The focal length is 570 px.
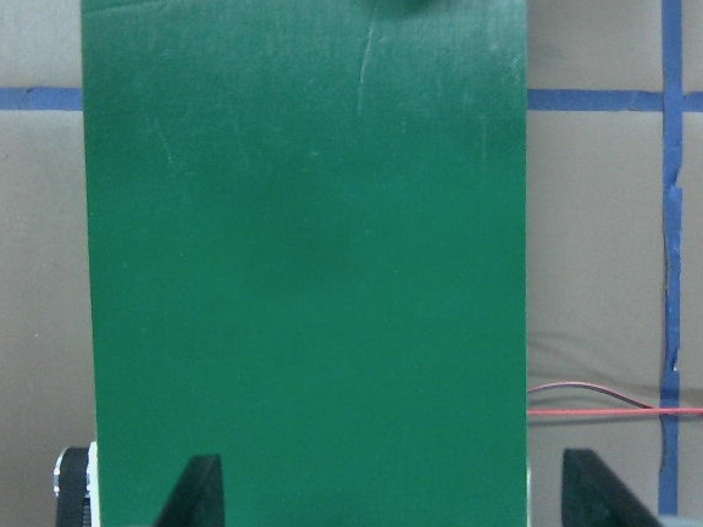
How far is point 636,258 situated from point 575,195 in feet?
0.141

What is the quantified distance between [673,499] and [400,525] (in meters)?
0.167

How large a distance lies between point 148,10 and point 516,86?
12.5 centimetres

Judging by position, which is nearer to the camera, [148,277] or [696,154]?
[148,277]

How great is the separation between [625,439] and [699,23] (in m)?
0.206

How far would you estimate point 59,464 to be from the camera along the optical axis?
221 mm

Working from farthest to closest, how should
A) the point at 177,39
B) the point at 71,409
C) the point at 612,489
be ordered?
the point at 71,409 → the point at 177,39 → the point at 612,489

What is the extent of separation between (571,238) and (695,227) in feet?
0.205

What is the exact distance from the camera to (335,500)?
0.196 meters

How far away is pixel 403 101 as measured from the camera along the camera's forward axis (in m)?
0.191

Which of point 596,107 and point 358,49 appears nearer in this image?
point 358,49

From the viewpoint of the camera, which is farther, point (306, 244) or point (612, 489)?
point (306, 244)

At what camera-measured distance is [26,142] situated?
0.253m

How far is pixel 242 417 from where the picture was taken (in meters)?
0.192

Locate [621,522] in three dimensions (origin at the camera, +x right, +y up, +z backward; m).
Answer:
(0.054, -0.052, -0.113)

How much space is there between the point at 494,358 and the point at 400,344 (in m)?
0.033

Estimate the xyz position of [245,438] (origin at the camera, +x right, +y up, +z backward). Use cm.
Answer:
(-3.6, -6.0, -19.3)

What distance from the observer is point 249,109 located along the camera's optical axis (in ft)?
0.617

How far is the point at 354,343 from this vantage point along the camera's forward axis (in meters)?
0.194

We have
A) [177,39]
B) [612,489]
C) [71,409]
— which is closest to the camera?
[612,489]

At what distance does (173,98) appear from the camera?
0.186 m

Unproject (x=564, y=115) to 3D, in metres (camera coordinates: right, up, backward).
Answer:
(0.101, 0.071, -0.270)

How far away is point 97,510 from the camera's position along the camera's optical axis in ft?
0.630
